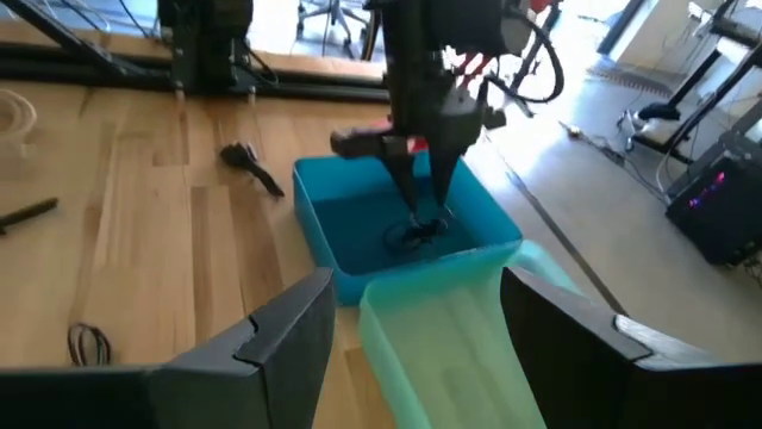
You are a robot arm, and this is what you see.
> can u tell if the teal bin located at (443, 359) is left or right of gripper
right
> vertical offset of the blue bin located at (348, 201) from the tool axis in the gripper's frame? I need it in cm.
11.9 down
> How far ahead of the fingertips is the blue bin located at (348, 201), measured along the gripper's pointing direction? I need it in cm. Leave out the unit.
42.1
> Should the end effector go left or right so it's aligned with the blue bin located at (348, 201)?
left
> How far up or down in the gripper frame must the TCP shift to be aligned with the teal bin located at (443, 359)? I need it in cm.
23.3 down
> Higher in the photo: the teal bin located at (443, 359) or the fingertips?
the fingertips
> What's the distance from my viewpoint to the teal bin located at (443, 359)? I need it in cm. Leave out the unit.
41.1
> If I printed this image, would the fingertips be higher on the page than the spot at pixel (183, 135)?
no
